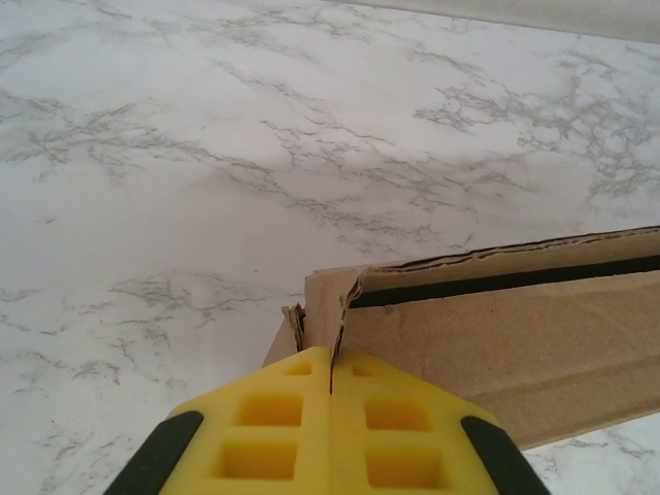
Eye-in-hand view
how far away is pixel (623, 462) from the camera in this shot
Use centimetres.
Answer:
The camera is 29.0 cm from pixel (623, 462).
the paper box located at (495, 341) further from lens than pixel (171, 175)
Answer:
no
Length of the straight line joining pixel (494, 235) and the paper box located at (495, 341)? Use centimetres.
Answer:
Roughly 24.7 cm.
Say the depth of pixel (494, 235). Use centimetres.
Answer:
Its depth is about 35.8 cm.
